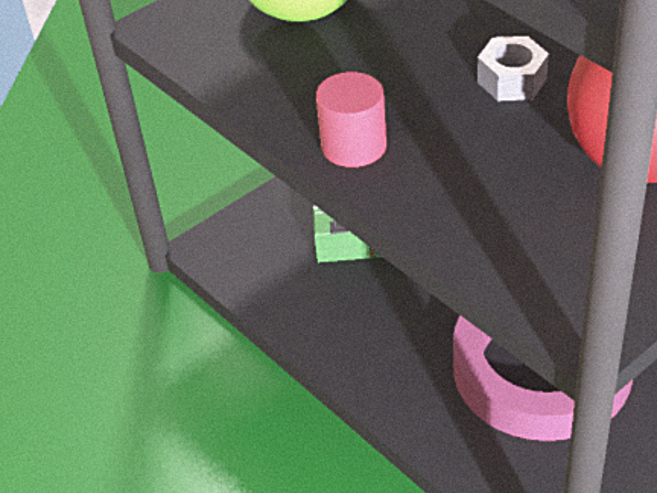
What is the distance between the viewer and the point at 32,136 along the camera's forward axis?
3.150 ft

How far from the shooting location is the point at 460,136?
636 mm

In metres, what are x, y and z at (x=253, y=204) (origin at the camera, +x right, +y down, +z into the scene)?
(-0.051, -0.029, 0.870)

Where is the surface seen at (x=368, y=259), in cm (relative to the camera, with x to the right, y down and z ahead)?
(2.7, 0.9, 82.6)

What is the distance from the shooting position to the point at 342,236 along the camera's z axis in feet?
2.659

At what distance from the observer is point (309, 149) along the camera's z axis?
2.089ft

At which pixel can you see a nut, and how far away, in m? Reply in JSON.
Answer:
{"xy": [513, 67], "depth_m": 0.671}

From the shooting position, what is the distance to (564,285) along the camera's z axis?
1.836 feet

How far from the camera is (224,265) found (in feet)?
2.728

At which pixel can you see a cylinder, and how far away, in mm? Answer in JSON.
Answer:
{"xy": [352, 119], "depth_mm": 603}

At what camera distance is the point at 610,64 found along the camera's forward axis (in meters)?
0.404

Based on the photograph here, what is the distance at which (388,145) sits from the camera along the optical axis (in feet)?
2.083
